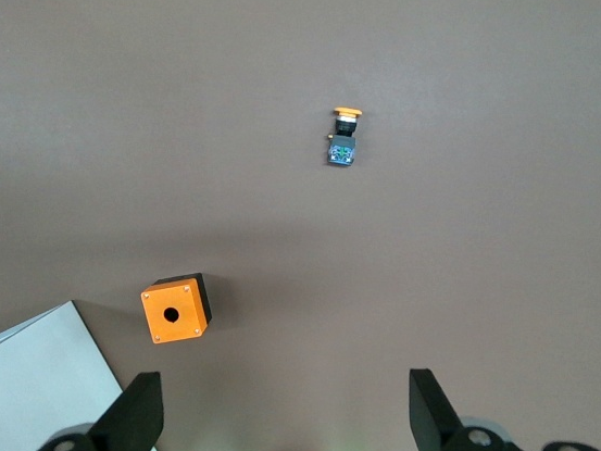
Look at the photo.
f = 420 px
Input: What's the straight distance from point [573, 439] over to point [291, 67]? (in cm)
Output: approximately 74.1 cm
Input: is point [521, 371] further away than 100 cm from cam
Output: no
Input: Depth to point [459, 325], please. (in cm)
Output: approximately 64.6 cm
